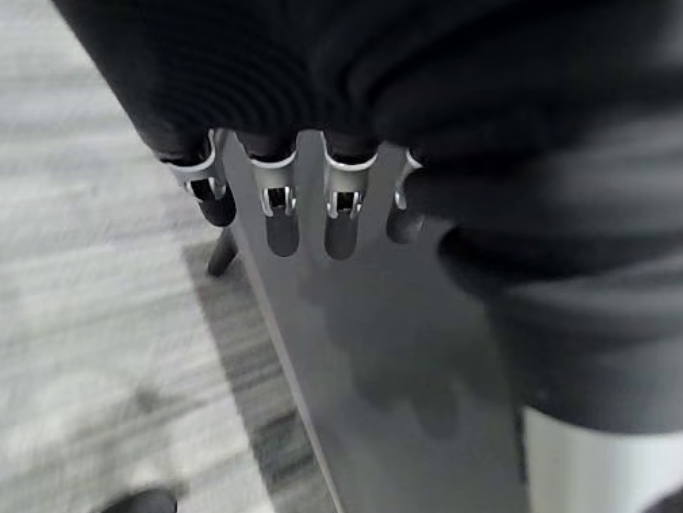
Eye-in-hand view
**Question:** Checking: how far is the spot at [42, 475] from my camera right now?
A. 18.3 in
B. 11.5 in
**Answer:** A

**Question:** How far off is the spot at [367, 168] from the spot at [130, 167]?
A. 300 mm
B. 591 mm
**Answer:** B

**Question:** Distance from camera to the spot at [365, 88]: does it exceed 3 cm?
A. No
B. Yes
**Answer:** B

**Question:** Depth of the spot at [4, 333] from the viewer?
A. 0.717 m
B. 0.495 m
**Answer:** B

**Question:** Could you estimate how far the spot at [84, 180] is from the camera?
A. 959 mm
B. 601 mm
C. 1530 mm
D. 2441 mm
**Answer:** B

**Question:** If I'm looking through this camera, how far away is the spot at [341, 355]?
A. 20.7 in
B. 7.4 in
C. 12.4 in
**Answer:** C

